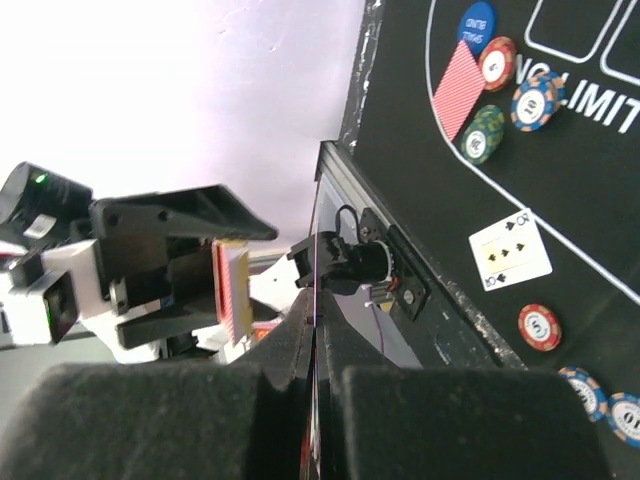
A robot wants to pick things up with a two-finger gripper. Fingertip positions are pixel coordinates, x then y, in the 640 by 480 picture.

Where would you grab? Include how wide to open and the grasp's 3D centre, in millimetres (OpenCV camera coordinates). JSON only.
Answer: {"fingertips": [[531, 293], [559, 360]], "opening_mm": 63, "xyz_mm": [206, 75, 356]}

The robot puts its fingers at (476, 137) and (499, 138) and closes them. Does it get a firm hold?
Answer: No

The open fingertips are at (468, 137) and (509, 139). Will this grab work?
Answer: Yes

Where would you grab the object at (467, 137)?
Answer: [[484, 173], [491, 101]]

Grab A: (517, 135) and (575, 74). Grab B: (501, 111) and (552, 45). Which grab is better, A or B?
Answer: A

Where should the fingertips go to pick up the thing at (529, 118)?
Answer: [[533, 143], [550, 58]]

